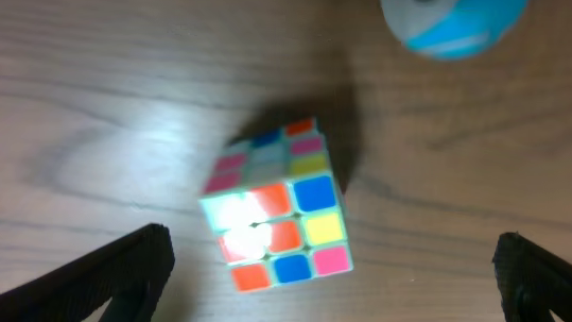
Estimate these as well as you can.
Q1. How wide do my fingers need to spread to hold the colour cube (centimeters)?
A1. 5.7

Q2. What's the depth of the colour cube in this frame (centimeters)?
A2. 14.2

